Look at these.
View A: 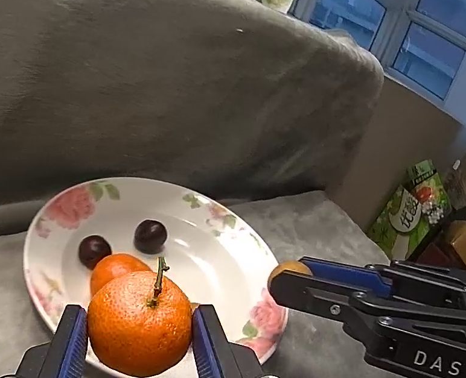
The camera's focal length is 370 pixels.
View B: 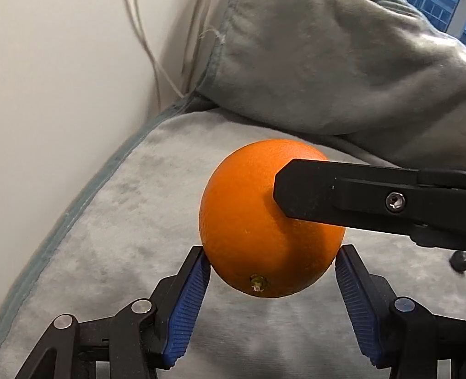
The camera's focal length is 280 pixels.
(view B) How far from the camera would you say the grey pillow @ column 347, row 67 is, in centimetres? The grey pillow @ column 347, row 67 appears at a camera distance of 29.0 cm.
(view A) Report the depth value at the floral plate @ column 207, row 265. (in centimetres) From the lens, the floral plate @ column 207, row 265 is about 27.8 cm away.
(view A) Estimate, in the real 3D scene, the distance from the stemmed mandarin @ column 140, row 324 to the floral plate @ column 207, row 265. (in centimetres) The vector from the stemmed mandarin @ column 140, row 324 to the floral plate @ column 207, row 265 has a length of 17.6 cm.
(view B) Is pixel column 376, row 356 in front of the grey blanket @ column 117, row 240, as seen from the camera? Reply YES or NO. YES
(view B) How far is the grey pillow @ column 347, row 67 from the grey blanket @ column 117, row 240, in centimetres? Going straight from the grey pillow @ column 347, row 67 to the grey blanket @ column 117, row 240 covers 30.0 cm.
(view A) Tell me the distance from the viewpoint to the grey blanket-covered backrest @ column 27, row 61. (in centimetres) The grey blanket-covered backrest @ column 27, row 61 lies at roughly 17.3 cm from the camera.
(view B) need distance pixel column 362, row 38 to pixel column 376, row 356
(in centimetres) Taking depth into account, pixel column 362, row 38 and pixel column 376, row 356 are 32.0 cm apart.
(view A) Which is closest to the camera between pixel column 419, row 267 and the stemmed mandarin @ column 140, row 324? Between pixel column 419, row 267 and the stemmed mandarin @ column 140, row 324, the one more in the foreground is the stemmed mandarin @ column 140, row 324.
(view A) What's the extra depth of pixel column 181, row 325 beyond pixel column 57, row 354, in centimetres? How much farther pixel column 181, row 325 is than pixel column 57, row 354 from the camera: 3.0 cm.
